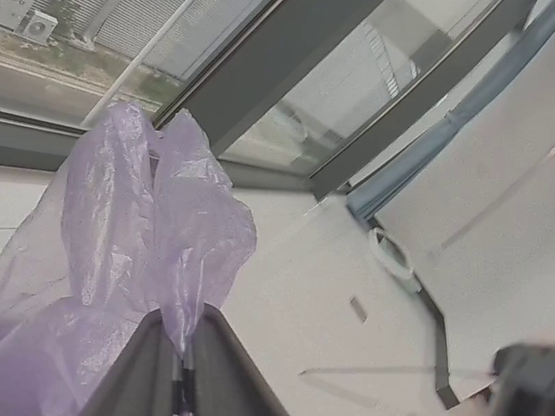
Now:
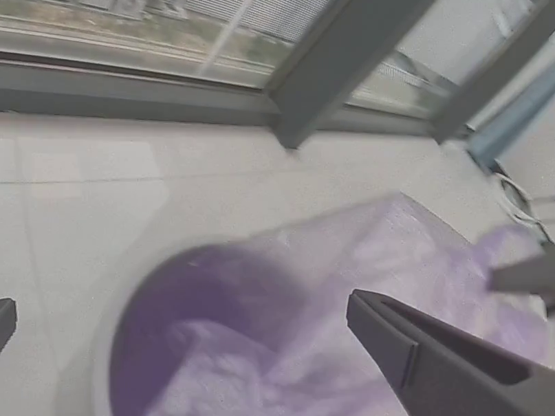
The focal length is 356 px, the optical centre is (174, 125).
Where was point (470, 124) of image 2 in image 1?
[351, 181]
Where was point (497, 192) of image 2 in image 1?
[373, 246]
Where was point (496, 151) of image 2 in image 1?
[375, 207]
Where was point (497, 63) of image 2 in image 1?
[377, 128]
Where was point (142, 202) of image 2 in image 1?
out of view
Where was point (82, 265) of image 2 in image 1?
out of view
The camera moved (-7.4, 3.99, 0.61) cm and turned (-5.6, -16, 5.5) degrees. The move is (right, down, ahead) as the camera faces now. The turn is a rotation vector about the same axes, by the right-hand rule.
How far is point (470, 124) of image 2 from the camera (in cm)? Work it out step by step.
In image 1: (351, 181)
Lens distortion: too large to triangulate
Estimated depth ≈ 199.4 cm
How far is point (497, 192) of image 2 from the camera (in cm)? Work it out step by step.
In image 1: (373, 246)
Lens distortion: too large to triangulate
Estimated depth ≈ 171.3 cm
